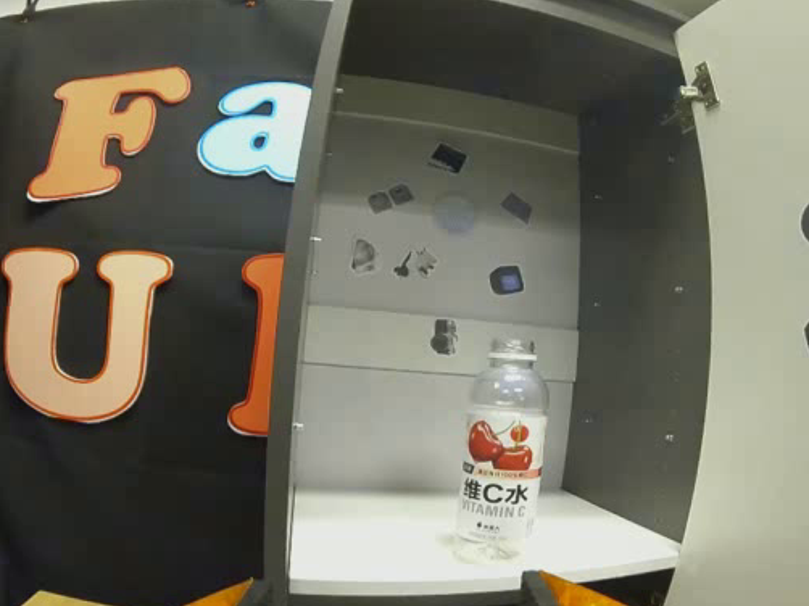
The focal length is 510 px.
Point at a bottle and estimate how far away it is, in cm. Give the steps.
Position in the image: (506, 395)
Edge pixels: (464, 447), (543, 454)
Size in pixels = √((543 - 464)² + (454 - 447)²) = 79 px
True size ≈ 6.1 cm
Distance = focal length · true size / size in pixels = 510 · 6.1 / 79 = 39.4 cm
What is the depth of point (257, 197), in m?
0.77
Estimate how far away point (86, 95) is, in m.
0.72
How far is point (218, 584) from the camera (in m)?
0.74
